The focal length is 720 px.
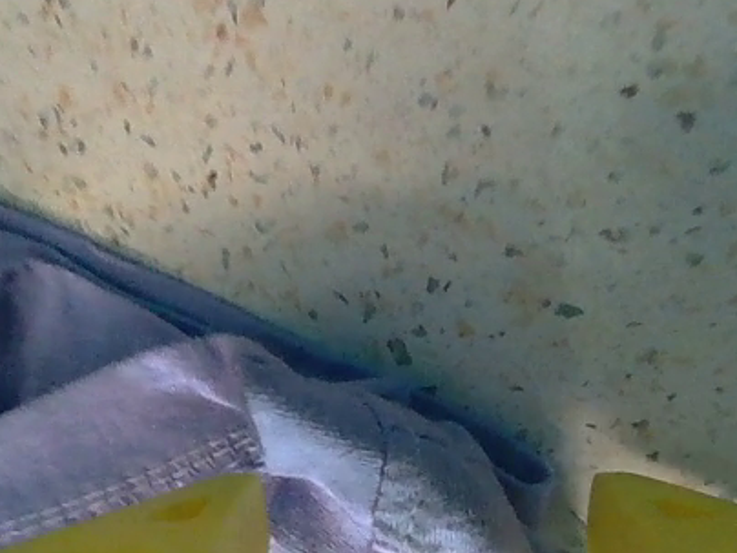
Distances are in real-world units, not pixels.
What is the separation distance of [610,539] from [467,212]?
1.92 inches

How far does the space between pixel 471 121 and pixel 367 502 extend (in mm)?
57

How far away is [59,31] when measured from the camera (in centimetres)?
13.5

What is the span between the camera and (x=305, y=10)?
0.113 meters

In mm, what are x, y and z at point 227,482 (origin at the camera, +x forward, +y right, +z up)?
(89, -17, -25)

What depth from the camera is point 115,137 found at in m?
0.134

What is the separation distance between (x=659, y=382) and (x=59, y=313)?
10.9 centimetres

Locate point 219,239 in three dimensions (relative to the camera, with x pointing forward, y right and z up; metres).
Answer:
(0.128, -0.026, 0.007)

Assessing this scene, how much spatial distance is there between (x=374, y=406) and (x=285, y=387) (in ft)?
0.043

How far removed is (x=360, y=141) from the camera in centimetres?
11.3

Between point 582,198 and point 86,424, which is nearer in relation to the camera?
point 582,198

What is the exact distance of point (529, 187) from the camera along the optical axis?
0.335 feet

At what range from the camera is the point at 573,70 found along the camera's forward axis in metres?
0.097

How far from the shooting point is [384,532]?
4.10 inches

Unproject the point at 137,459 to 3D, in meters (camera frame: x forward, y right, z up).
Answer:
(0.129, -0.040, -0.032)

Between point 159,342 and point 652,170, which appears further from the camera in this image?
point 159,342

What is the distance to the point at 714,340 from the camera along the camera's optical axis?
95 millimetres

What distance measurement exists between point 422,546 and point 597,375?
0.035 metres

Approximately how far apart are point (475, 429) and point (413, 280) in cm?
2.5

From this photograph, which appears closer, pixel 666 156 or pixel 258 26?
pixel 666 156

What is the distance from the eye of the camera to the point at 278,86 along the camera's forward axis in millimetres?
117
